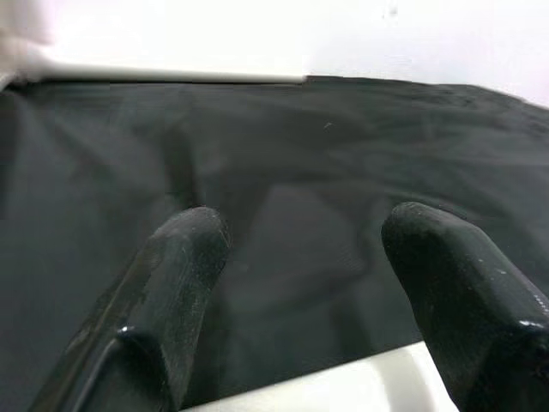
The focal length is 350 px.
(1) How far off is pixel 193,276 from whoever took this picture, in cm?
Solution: 7.2 centimetres from the camera.
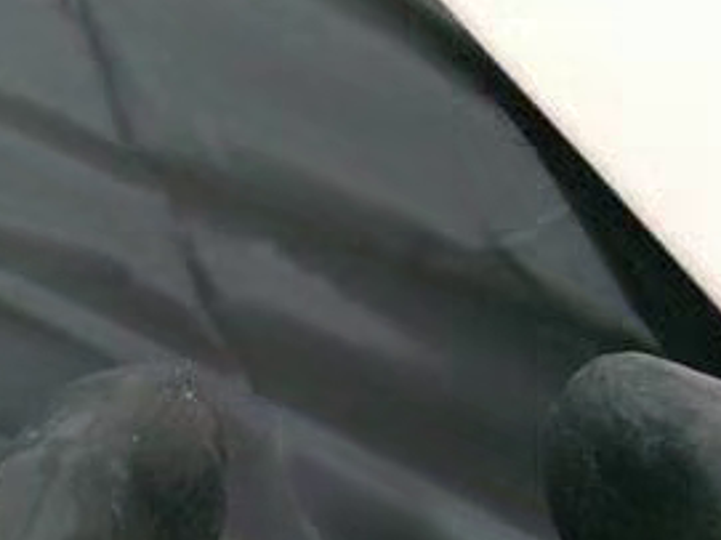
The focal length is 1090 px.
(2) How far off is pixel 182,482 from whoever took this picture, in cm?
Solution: 8.6 centimetres from the camera.
